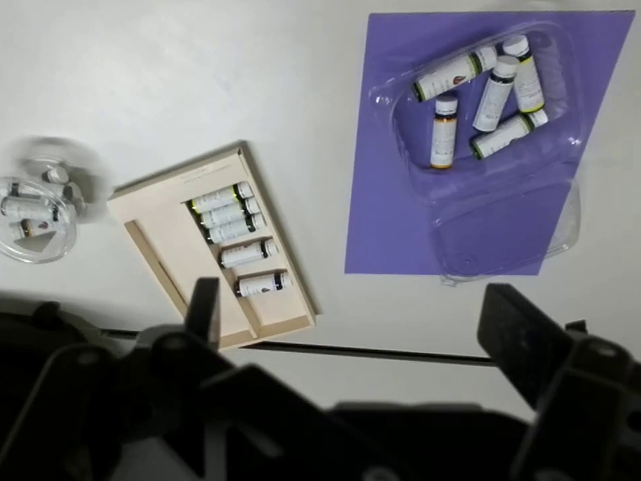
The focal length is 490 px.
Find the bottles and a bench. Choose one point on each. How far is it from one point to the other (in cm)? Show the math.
Bottles: pixel (495, 99), depth ≈ 50.5 cm
Bench: pixel (259, 79), depth ≈ 53.8 cm
Gap across the image ≈ 24.6 cm
Depth gap = 53.8 - 50.5 = 3.3 cm
Distance = √(gap across the image² + depth gap²) = √(24.6² + 3.3²) = 24.8 cm
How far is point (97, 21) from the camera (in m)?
0.509
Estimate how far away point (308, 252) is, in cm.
66.3
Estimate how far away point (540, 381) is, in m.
0.129
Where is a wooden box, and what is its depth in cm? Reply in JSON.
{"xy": [182, 247], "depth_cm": 66.3}
